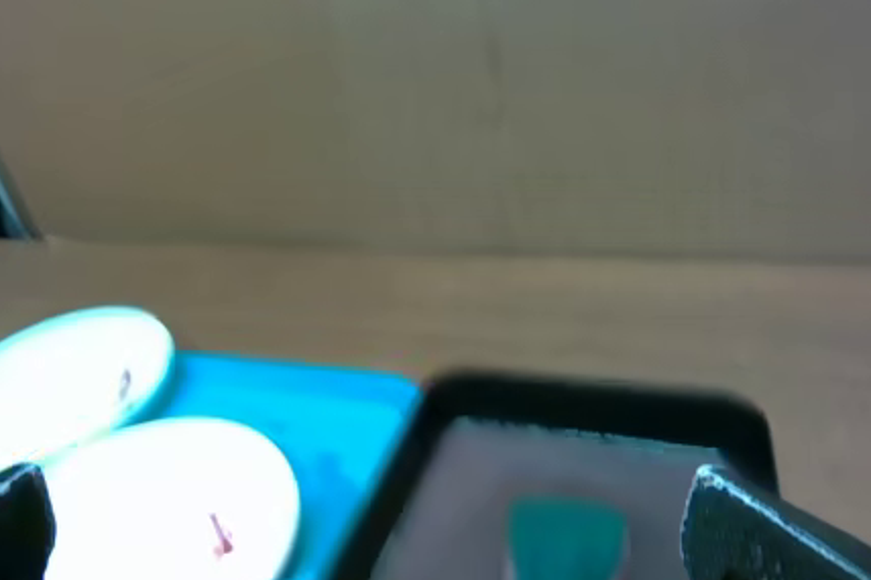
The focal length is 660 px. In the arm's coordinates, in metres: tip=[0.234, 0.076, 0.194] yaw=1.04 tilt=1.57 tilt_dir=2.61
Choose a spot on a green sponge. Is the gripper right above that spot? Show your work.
Green sponge: at (566, 532)
Spot straight below the gripper: below the image
Error right in the image ≈ 0.066 m
Error up in the image ≈ 0.151 m
Image right, in the arm's axes = (cos(yaw), sin(yaw)) = (cos(1.04), sin(1.04)) = (0.506, 0.862)
Image up, in the arm's axes = (-sin(yaw), cos(yaw)) = (-0.862, 0.506)
Move = error right * image right + error up * image up = 0.066 * (0.506, 0.862) + 0.151 * (-0.862, 0.506) = (-0.097, 0.133) m
Target = tip + move = (0.234, 0.076) + (-0.097, 0.133) = (0.137, 0.209) m
Length of the move = sqrt((-0.097)^2 + 0.133^2) = 0.165 m
Lined up (within 0.02 m)? 0.165 >= 0.02, so no
